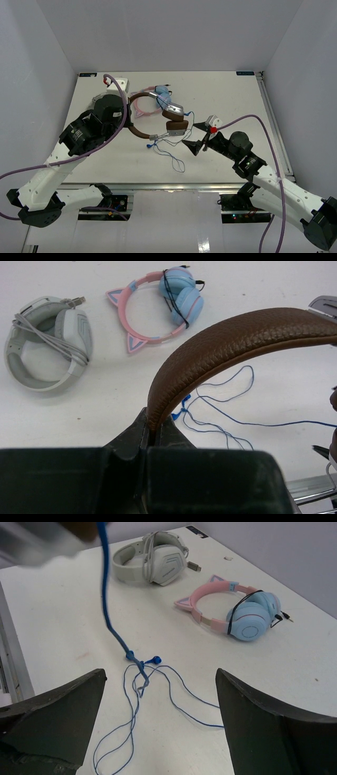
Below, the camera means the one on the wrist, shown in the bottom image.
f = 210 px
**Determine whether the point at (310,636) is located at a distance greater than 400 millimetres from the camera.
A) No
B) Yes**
B) Yes

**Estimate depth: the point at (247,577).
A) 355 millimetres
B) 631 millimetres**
B) 631 millimetres

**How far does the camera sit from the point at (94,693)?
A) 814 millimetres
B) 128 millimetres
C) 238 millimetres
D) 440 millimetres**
B) 128 millimetres

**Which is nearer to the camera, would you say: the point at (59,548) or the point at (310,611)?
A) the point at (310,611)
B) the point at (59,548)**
B) the point at (59,548)

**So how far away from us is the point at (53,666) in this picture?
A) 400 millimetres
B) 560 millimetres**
A) 400 millimetres

